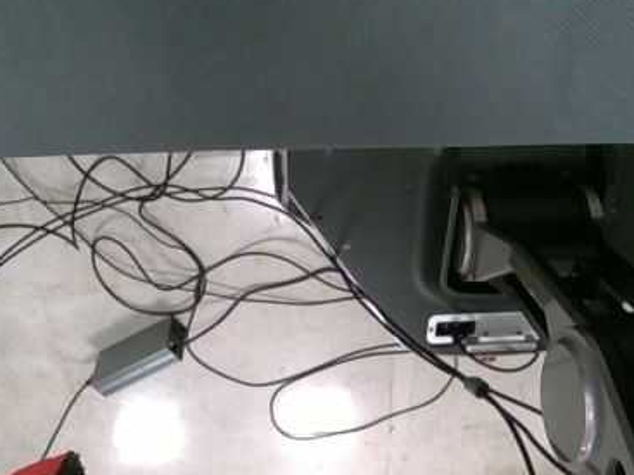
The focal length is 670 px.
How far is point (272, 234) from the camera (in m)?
1.256
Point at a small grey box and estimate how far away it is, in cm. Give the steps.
Location: (154, 348)
Opposite edges: (92, 378), (185, 333)
Span in the image = √((185 - 92)² + (378 - 333)²) = 103 px
True span ≈ 21.5 cm
Distance = focal length · true span / span in the image = 670 · 21.5 / 103 = 139.9 cm
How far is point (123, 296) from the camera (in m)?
1.349
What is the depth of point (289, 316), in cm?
140.1
